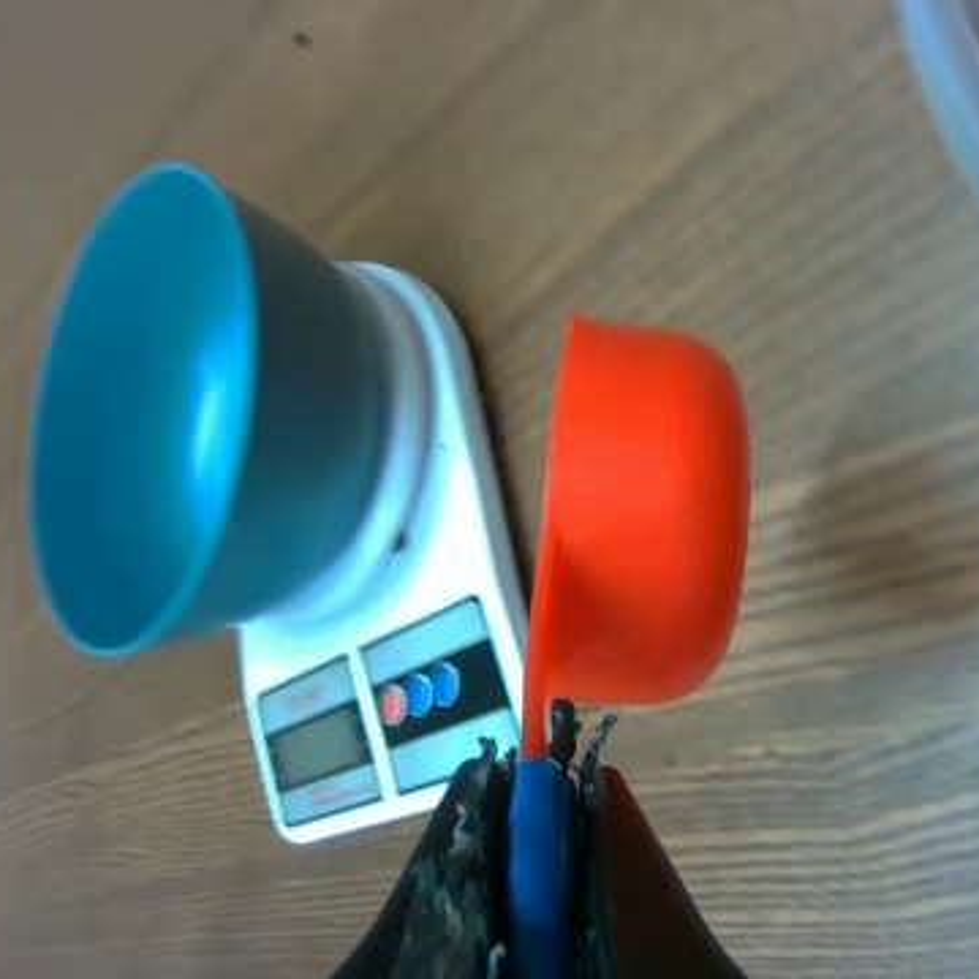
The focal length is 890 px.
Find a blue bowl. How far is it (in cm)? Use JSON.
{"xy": [213, 371], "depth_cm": 37.6}
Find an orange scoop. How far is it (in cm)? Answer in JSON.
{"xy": [643, 542], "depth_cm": 12.5}
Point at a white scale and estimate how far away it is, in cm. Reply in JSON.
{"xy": [384, 656], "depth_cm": 32.3}
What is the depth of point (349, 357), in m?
0.29
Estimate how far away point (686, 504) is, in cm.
12.7
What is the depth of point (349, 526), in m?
0.30
